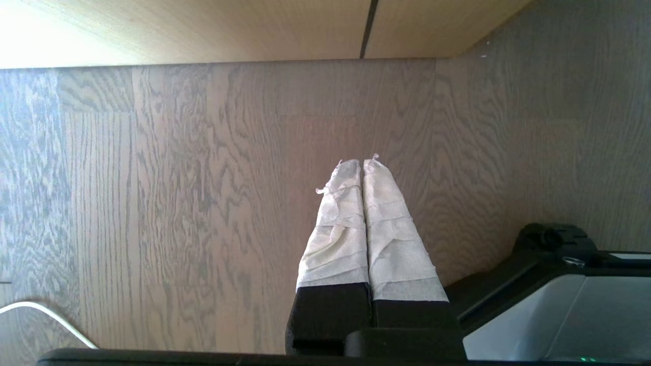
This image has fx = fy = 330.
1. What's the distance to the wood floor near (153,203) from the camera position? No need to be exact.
About 0.58 m.
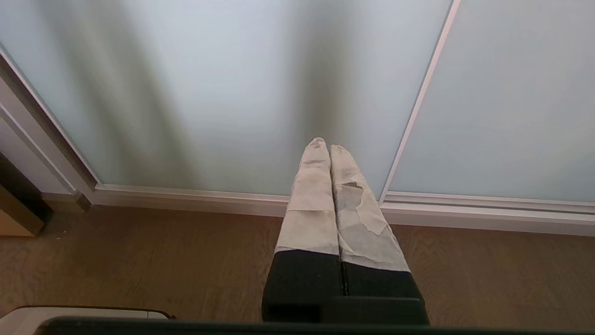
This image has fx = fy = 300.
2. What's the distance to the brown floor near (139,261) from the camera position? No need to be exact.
About 0.76 m.
